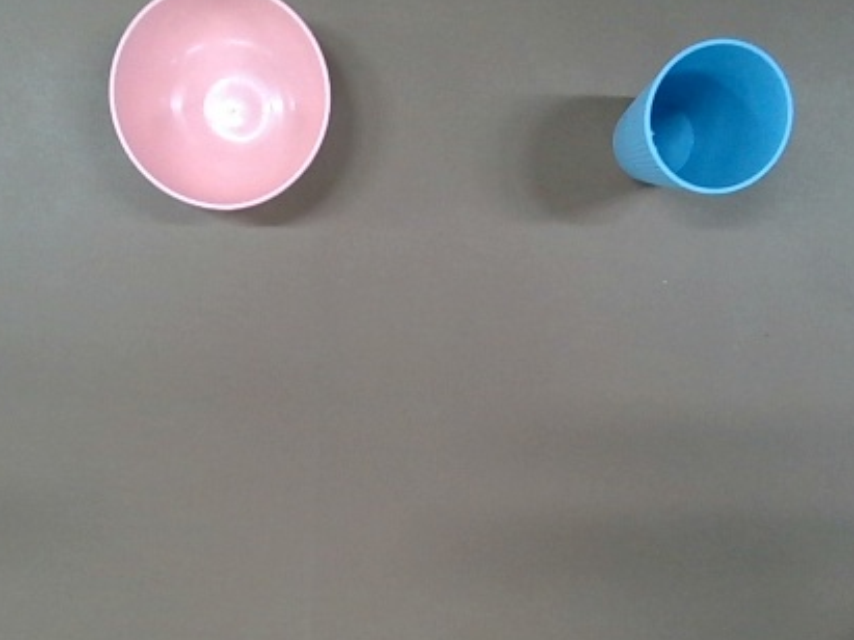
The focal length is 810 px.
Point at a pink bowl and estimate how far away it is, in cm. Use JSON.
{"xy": [219, 71], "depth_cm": 52.4}
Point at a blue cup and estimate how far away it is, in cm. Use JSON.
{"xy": [709, 127], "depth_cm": 51.8}
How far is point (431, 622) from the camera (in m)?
0.60
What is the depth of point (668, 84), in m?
0.51
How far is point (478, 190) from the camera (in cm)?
54.9
